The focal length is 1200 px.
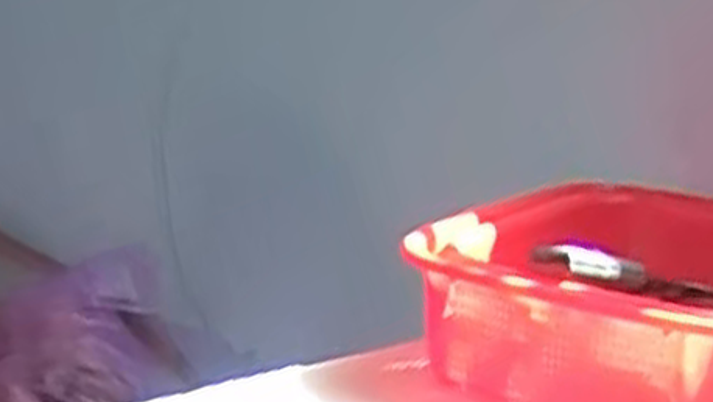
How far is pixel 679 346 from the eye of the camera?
2.518 ft

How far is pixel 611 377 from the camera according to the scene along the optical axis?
0.855 m

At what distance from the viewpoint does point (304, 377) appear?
2.900ft

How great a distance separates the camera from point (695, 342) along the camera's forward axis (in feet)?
2.540

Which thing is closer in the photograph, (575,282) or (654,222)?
(575,282)

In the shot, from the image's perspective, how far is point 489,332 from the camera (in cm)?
88.2

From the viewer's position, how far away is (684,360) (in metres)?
0.778

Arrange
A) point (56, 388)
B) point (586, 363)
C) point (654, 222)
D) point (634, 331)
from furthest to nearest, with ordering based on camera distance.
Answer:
point (56, 388) → point (654, 222) → point (586, 363) → point (634, 331)

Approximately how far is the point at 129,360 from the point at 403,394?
626 mm

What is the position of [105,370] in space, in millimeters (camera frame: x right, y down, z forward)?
(-305, 205, 1443)

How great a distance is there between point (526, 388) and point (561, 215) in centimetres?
22.8

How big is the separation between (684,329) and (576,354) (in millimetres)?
114

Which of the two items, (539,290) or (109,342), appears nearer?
(539,290)

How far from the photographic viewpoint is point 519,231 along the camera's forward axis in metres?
1.012

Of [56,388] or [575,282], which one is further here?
[56,388]

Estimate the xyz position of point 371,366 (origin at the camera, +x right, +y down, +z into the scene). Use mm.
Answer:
(11, 126, 908)

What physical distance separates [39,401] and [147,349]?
0.141 m

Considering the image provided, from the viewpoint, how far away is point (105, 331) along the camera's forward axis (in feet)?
4.712

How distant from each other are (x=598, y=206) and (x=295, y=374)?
1.148 ft

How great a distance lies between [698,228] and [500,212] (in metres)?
0.182

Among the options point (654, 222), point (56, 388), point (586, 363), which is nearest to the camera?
point (586, 363)

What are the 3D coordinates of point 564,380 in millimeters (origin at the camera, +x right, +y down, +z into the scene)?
(149, 129, 857)

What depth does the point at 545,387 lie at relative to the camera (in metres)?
0.860
